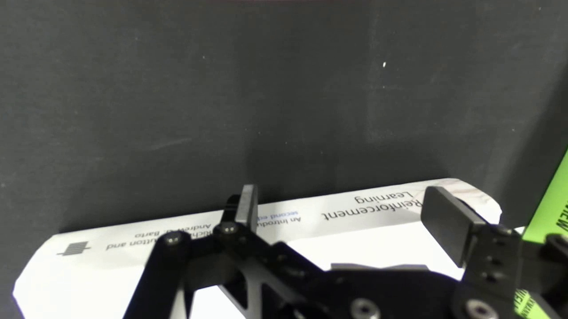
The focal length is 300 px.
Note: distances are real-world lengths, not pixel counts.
Now find how far point (317, 62) is from point (309, 243). Tell me briefly.
=> roughly 0.093 m
Is the separation between point (503, 228) and the camera under 0.06 m?
=> No.
camera to point (536, 203) distance pls
Answer in a sentence.
=> I'd estimate 0.232 m.
Determine whether point (76, 240) is located at a distance greater than 0.3 m from the camera.
=> No.
Next: point (440, 48) or point (544, 175), which is closer to the camera? Answer in a sentence.
=> That's point (440, 48).
